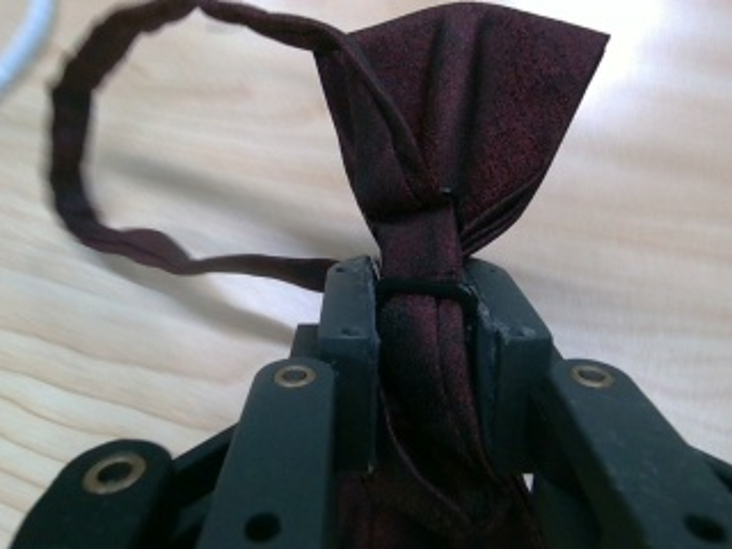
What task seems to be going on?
The gripper seems to be grasping a dark red tie-like fabric item over a wooden surface, perhaps to pick it up or put it down.
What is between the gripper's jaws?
It is a dark maroon piece of folded fabric that looks like a necktie.
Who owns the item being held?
The photo can't show who owns it, so I can't tell.
camera to the point at (261, 168) distance pls
Measure in centimetres. Just the number.
18.2
Is it the strap seen at (85, 207) or the point at (547, 138) that's farther from the camera?
strap seen at (85, 207)
